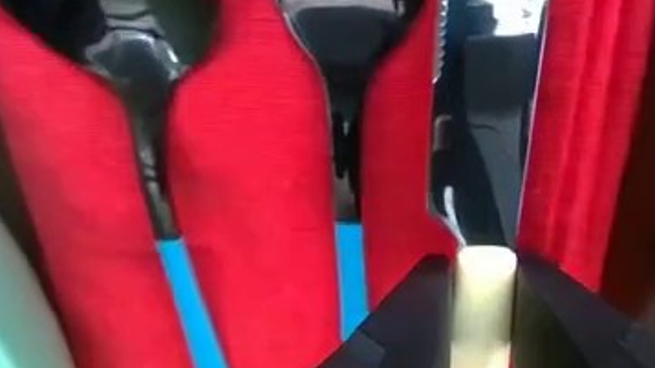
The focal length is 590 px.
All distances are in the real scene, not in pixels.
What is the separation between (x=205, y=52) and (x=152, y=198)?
3.3 centimetres

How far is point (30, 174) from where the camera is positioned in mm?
126

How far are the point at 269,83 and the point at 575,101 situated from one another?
0.166 feet

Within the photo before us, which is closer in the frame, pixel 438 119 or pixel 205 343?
pixel 438 119

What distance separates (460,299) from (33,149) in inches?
3.37

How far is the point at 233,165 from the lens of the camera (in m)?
0.113

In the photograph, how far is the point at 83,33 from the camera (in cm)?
10.2

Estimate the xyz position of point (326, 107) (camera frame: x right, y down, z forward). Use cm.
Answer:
(0.0, -1.3, 10.3)

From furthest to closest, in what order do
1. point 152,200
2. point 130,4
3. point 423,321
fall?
point 152,200
point 130,4
point 423,321

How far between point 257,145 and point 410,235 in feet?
0.106

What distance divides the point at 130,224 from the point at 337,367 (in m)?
0.073

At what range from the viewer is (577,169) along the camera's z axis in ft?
0.303

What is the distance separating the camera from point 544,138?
9.1cm

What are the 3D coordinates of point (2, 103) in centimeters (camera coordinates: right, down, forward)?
(-5.9, -1.5, 11.9)

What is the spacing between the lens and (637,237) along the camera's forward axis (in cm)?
9.5

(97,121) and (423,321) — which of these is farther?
(97,121)

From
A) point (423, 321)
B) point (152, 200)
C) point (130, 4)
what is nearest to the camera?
point (423, 321)

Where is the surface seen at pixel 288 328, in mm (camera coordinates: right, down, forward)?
(-8, 31, 129)

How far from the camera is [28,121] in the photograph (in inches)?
4.68

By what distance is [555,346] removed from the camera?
0.071 metres

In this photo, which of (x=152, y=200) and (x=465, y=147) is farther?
(x=152, y=200)

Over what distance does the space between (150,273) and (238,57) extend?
53mm

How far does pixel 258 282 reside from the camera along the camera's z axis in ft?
0.411
